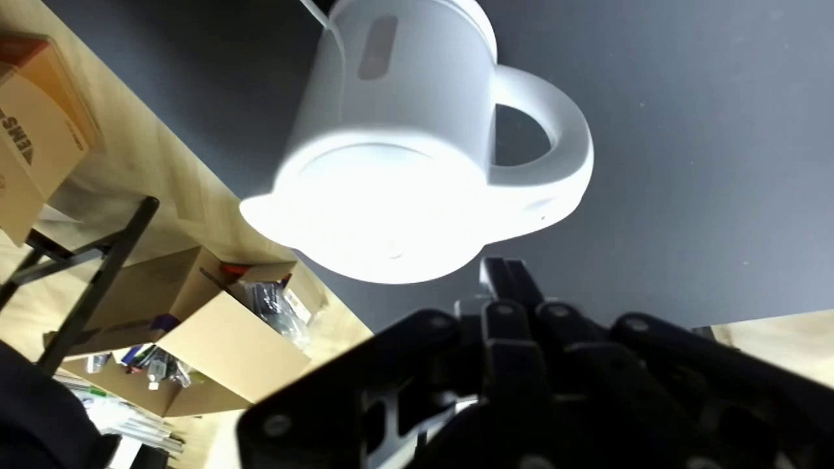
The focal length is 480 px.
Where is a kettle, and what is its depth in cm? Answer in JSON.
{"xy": [403, 144], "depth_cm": 22.4}
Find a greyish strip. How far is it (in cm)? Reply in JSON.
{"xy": [377, 48], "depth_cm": 26.3}
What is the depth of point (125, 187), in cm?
163.5
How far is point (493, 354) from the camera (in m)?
0.100
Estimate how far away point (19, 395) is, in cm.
44.9
